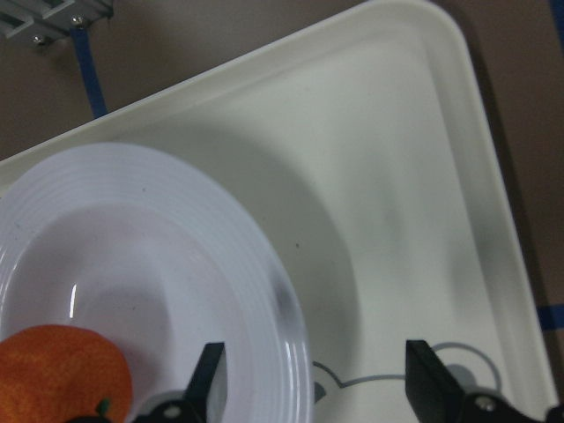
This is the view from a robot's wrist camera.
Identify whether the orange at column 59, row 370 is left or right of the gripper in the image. left
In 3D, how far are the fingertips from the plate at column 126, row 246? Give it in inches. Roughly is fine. 5 in
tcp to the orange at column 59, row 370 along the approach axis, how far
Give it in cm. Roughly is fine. 3 cm
